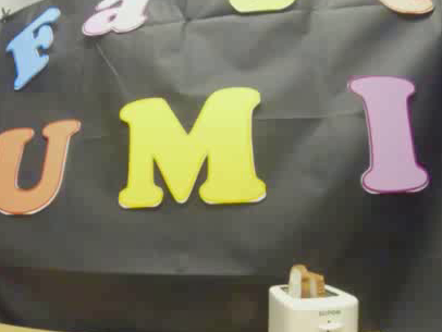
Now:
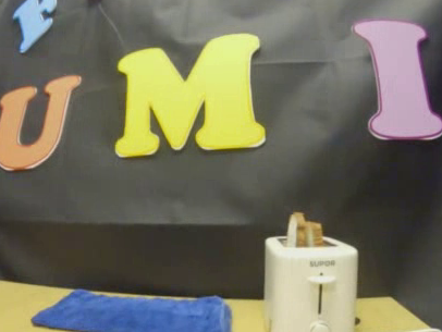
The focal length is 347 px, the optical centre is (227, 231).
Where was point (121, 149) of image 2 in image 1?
[124, 200]
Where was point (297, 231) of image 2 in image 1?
[301, 282]
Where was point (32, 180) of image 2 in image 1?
[32, 225]
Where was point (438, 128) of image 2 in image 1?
[423, 181]
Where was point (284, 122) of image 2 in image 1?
[283, 177]
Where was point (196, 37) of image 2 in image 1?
[198, 88]
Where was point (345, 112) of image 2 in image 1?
[339, 167]
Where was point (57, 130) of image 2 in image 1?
[57, 176]
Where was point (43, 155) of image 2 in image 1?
[43, 201]
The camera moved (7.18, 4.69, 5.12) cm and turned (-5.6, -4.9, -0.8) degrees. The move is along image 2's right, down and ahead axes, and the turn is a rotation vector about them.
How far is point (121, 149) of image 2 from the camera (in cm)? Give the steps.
In image 1: (124, 200)
Lens distortion: too large to triangulate
Depth by eye ~ 77.6 cm
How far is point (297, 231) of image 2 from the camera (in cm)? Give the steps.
In image 1: (301, 282)
Lens distortion: too large to triangulate
Depth by eye ~ 56.5 cm
